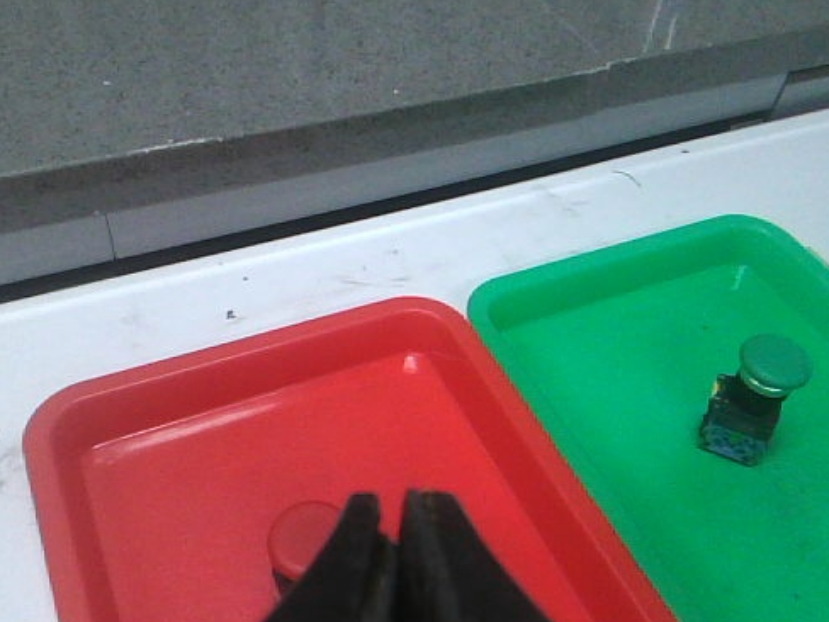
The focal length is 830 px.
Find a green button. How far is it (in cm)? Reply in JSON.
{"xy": [775, 366], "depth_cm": 44.4}
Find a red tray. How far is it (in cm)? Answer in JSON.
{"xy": [169, 464], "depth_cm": 46.2}
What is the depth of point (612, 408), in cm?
51.6
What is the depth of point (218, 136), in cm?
51.8
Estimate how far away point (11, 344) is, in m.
0.516
